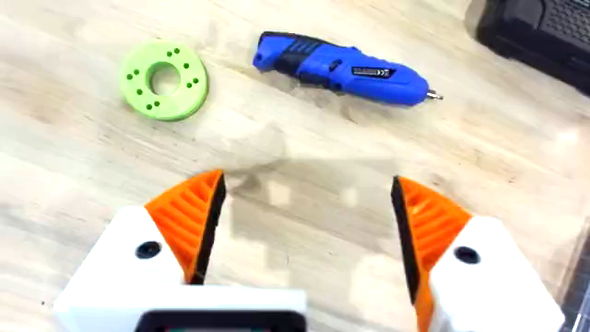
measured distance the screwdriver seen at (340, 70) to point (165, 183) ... 23.4 cm.
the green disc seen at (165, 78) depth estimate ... 38.2 cm.
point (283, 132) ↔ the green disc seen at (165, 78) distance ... 14.7 cm.
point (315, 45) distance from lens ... 37.4 cm.
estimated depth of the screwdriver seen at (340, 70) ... 37.2 cm.
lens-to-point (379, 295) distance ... 41.1 cm.
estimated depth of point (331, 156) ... 40.9 cm.
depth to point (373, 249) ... 41.2 cm.
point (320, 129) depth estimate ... 40.8 cm.
